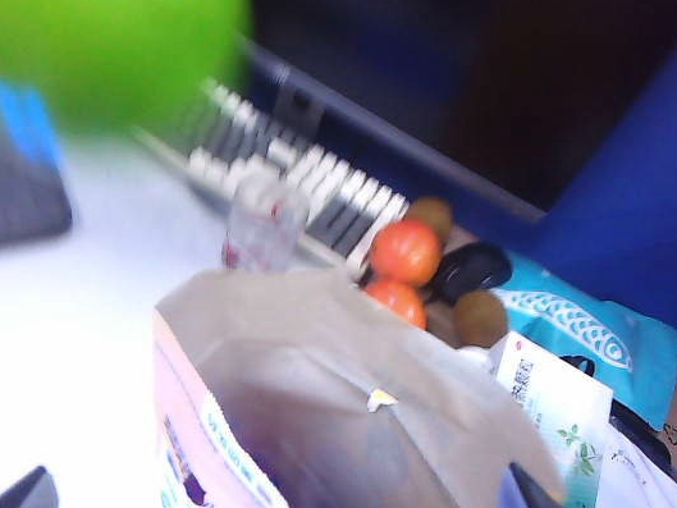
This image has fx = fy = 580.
What's the length of the vector from the spot at pixel (411, 198) to the spot at pixel (41, 291)? Use metres. Just the number. -> 0.457
Q: distance between the spot at pixel (603, 429) and the spot at pixel (637, 58)? Use metres. Just the number. -> 0.315
which is deeper the spot at pixel (475, 317) or the spot at pixel (603, 429) -> spot at pixel (475, 317)
In three-dimensional space, how far apart are the spot at pixel (481, 335) and the spot at pixel (475, 317)? Use metres. Just the number. -> 0.021
How far from the camera would you say the spot at pixel (579, 229) is? Use metres. Just the number. -> 0.700
